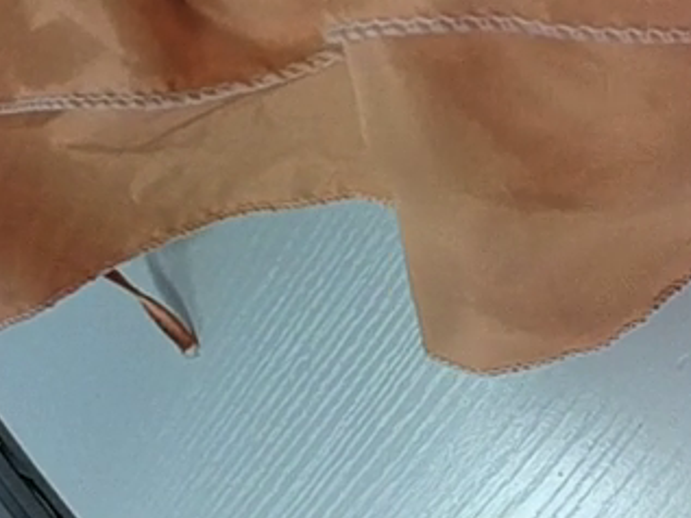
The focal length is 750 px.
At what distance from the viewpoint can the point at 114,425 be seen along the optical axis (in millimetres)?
270

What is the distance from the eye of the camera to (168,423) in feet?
0.847

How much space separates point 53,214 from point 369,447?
0.115 meters

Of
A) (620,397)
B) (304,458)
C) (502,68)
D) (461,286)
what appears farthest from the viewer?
(304,458)

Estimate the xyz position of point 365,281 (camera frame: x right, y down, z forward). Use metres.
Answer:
(0.006, 0.007, 0.224)

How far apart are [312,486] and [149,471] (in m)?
0.068

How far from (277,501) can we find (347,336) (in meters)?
0.062

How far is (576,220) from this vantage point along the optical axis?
130 millimetres

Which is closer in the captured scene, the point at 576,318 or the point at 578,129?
the point at 578,129

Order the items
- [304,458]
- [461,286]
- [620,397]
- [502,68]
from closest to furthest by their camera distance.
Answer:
[502,68], [461,286], [620,397], [304,458]

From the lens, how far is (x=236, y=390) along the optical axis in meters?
0.245

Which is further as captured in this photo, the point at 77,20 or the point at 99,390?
the point at 99,390

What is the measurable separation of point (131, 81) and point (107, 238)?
7.9 cm

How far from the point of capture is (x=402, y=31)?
0.103m

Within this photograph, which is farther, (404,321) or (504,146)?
(404,321)

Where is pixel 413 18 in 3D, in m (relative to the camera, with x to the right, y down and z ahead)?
(0.010, -0.033, 0.101)

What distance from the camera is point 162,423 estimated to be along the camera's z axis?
259mm

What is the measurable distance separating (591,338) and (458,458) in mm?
75

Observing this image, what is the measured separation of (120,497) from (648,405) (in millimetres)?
192

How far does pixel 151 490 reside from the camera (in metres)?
0.263

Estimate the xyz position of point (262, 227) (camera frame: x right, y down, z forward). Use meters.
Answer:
(-0.026, -0.010, 0.239)

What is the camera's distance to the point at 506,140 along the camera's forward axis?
0.118m

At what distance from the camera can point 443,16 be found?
0.327 ft
